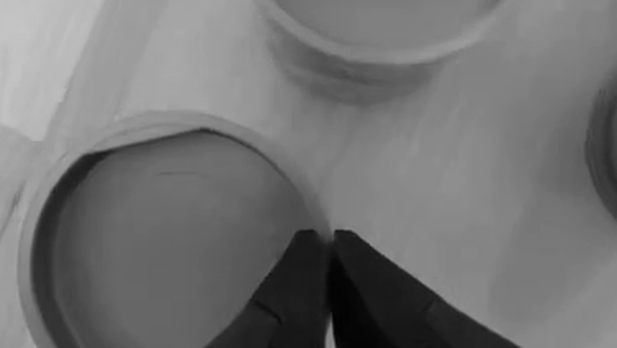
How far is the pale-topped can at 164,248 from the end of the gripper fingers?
1.4 inches
